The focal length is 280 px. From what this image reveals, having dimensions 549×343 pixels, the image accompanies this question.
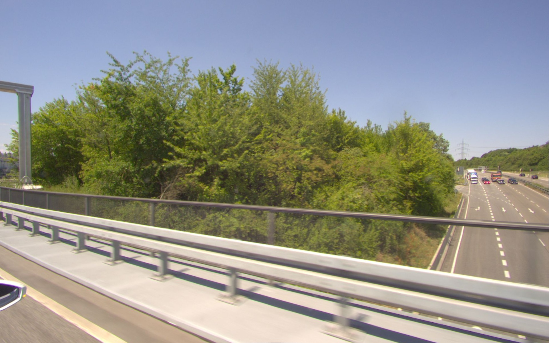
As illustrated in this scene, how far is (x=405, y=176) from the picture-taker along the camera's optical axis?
24.9 metres

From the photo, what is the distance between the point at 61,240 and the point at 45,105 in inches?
902

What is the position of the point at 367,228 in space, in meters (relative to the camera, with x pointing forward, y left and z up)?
(20.62, -6.84, -3.64)

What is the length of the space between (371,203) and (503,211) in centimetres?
4155

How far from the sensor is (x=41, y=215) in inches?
258

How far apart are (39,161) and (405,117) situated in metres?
34.4

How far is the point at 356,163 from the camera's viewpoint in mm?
22348

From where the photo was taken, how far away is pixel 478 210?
49.2 metres

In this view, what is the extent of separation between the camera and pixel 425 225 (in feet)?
96.9

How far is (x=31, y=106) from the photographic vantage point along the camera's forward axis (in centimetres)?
2072

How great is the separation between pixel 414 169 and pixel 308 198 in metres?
15.6

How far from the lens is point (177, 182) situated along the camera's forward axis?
15.6 metres

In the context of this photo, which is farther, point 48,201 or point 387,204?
point 387,204

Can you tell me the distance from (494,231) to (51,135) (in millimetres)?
48020

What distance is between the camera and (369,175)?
23877 millimetres

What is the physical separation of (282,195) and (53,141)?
20168mm

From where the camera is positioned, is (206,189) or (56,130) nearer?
(206,189)

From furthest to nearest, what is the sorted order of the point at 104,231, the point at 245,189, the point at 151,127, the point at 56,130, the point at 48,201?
the point at 56,130, the point at 245,189, the point at 151,127, the point at 48,201, the point at 104,231

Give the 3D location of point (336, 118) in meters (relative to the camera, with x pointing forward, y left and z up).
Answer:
(28.12, -6.16, 5.63)

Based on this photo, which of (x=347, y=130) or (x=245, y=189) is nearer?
(x=245, y=189)

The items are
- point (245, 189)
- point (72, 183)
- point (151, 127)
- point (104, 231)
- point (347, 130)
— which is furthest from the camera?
point (347, 130)

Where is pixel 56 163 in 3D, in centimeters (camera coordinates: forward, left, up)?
(2460, 1911, 112)

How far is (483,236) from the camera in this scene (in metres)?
32.6
